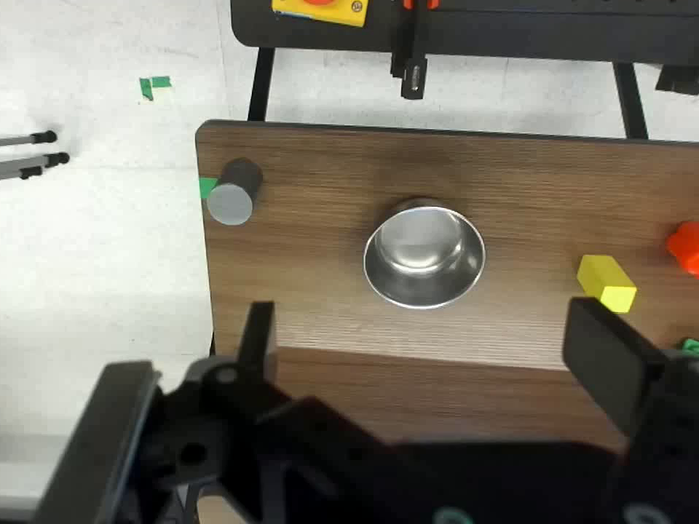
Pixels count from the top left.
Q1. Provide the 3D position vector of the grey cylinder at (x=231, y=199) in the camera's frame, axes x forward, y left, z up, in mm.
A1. (491, 90, 60)

